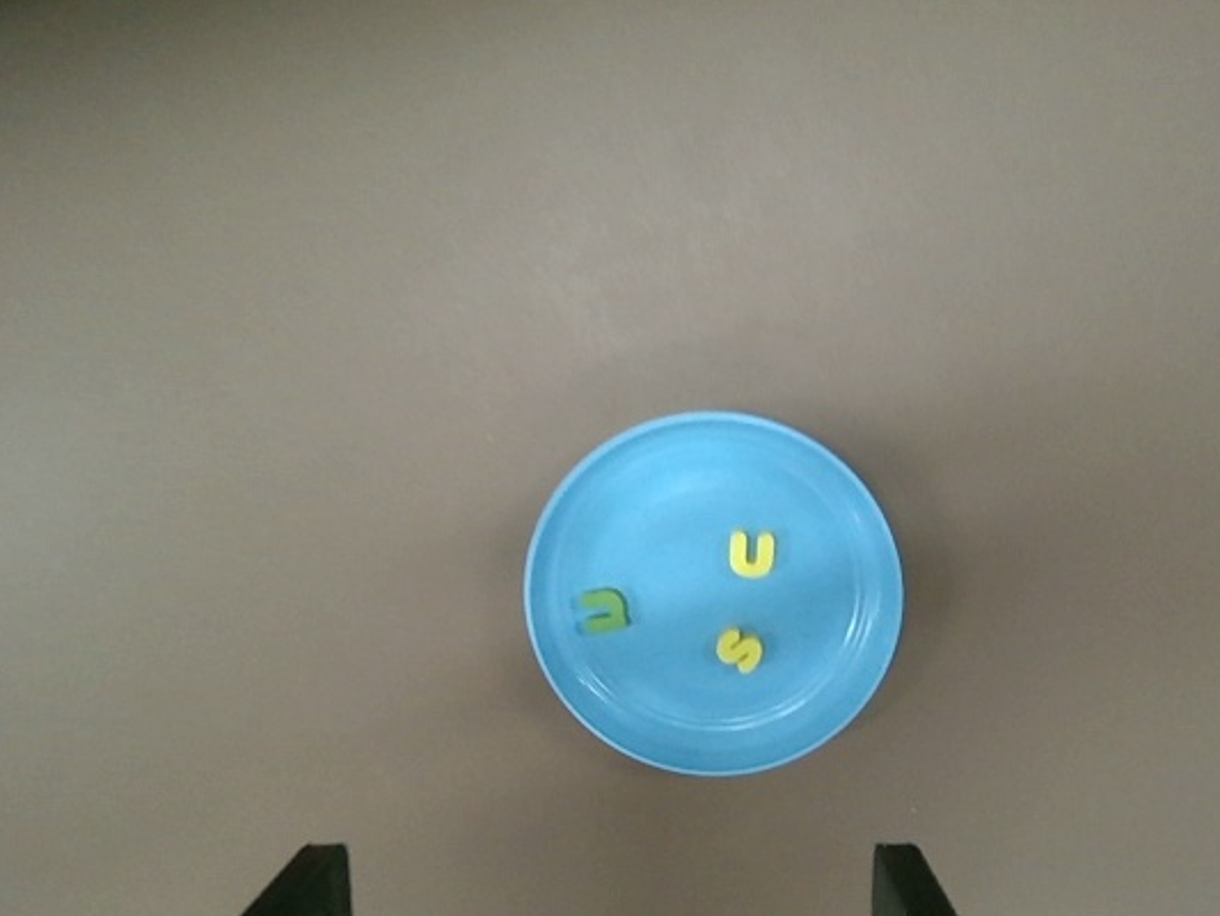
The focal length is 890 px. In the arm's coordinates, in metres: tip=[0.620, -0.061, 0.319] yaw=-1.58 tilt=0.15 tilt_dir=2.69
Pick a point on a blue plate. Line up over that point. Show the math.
Blue plate: pixel (717, 575)
Where the gripper would land: (690, 508)
Error right in the image ≈ 0.014 m
Error up in the image ≈ -0.037 m
Image right, in the arm's axes = (cos(yaw), sin(yaw)) = (cos(-1.58), sin(-1.58)) = (-0.009, -1.000)
Image up, in the arm's axes = (-sin(yaw), cos(yaw)) = (1.000, -0.009)
Move = error right * image right + error up * image up = 0.014 * (-0.009, -1.000) + (-0.037) * (1.000, -0.009) = (-0.037, -0.014) m
Target = tip + move = (0.620, -0.061) + (-0.037, -0.014) = (0.583, -0.075) m
Distance to move = sqrt((-0.037)^2 + (-0.014)^2) = 0.040 m
Lined up already (within 0.02 m)? 0.040 >= 0.02, so no
